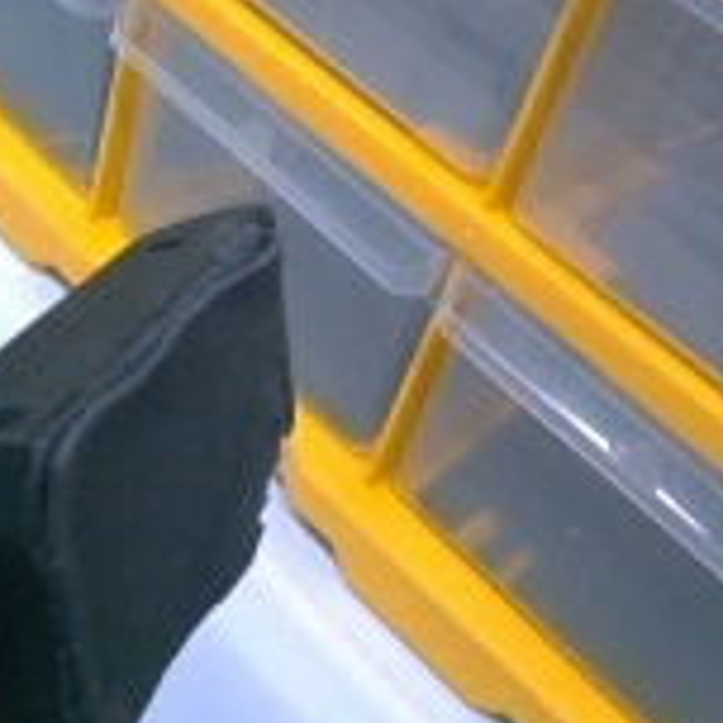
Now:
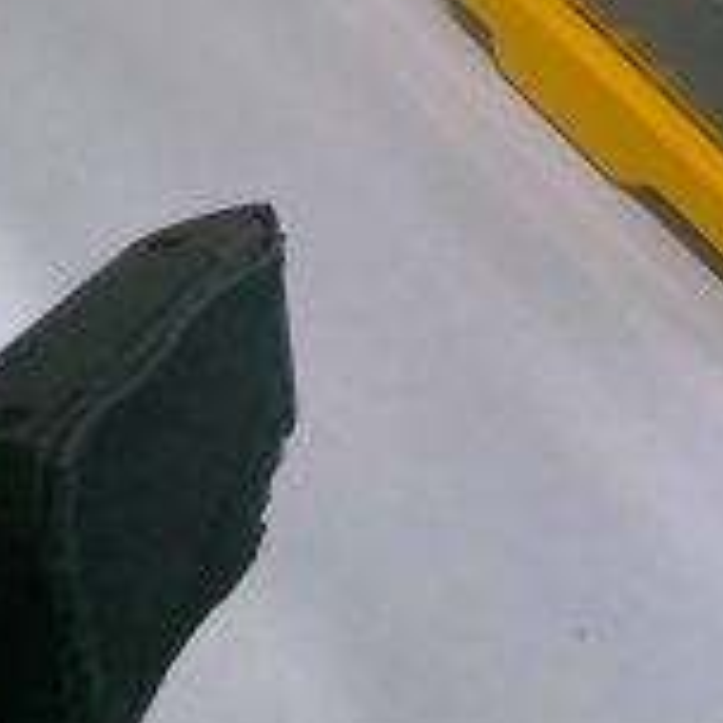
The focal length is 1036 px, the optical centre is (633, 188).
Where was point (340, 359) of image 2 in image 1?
out of view
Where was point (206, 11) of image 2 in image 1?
hidden
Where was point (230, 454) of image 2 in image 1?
on the gripper
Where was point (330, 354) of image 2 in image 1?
out of view
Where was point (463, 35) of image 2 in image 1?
[305, 539]
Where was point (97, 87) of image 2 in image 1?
out of view
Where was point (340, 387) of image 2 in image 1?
out of view
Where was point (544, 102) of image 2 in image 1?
[390, 617]
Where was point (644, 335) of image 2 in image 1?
out of view
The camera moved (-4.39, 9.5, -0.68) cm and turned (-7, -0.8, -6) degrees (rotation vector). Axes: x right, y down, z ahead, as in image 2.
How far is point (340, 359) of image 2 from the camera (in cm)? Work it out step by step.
Match in image 1: out of view, so can't triangulate
Depth ≈ 20.3 cm
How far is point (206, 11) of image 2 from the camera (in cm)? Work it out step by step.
Match in image 1: hidden, so can't triangulate
Depth ≈ 25.3 cm
